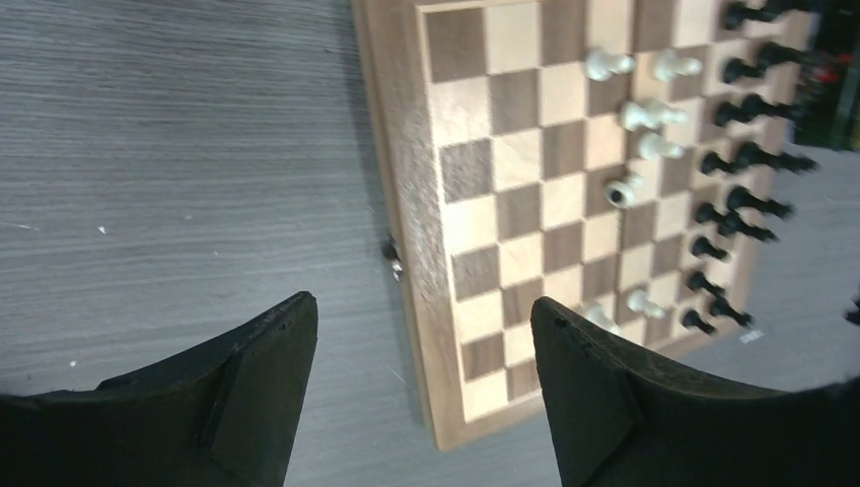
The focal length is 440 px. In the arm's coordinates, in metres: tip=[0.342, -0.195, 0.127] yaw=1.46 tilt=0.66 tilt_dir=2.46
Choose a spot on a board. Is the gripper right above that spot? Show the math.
Board: at (506, 146)
Going straight down, the gripper lands at: (350, 219)
Error right in the image ≈ 0.079 m
Error up in the image ≈ 0.040 m
Image right, in the arm's axes = (cos(yaw), sin(yaw)) = (cos(1.46), sin(1.46)) = (0.111, 0.994)
Image up, in the arm's axes = (-sin(yaw), cos(yaw)) = (-0.994, 0.111)
Move = error right × image right + error up × image up = 0.079 × (0.111, 0.994) + 0.040 × (-0.994, 0.111) = (-0.031, 0.083) m
Target = tip + move = (0.342, -0.195) + (-0.031, 0.083) = (0.311, -0.112) m
Length of the move = √((-0.031)² + 0.083²) = 0.089 m
Lined up (within 0.02 m)? 0.089 ≥ 0.02, so no
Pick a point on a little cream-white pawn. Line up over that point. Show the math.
Little cream-white pawn: at (655, 147)
Going straight down, the gripper lands at: (350, 219)
Error right in the image ≈ 0.181 m
Error up in the image ≈ 0.036 m
Image right, in the arm's axes = (cos(yaw), sin(yaw)) = (cos(1.46), sin(1.46)) = (0.111, 0.994)
Image up, in the arm's axes = (-sin(yaw), cos(yaw)) = (-0.994, 0.111)
Move = error right × image right + error up × image up = 0.181 × (0.111, 0.994) + 0.036 × (-0.994, 0.111) = (-0.016, 0.184) m
Target = tip + move = (0.342, -0.195) + (-0.016, 0.184) = (0.326, -0.011) m
Length of the move = √((-0.016)² + 0.184²) = 0.185 m
Lined up already (within 0.02 m)? 0.185 ≥ 0.02, so no
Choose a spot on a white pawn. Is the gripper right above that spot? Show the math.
White pawn: at (604, 65)
Going straight down, the gripper lands at: (350, 219)
Error right in the image ≈ 0.133 m
Error up in the image ≈ 0.081 m
Image right, in the arm's axes = (cos(yaw), sin(yaw)) = (cos(1.46), sin(1.46)) = (0.111, 0.994)
Image up, in the arm's axes = (-sin(yaw), cos(yaw)) = (-0.994, 0.111)
Move = error right × image right + error up × image up = 0.133 × (0.111, 0.994) + 0.081 × (-0.994, 0.111) = (-0.066, 0.141) m
Target = tip + move = (0.342, -0.195) + (-0.066, 0.141) = (0.276, -0.054) m
Length of the move = √((-0.066)² + 0.141²) = 0.156 m
Lined up (within 0.02 m)? 0.156 ≥ 0.02, so no
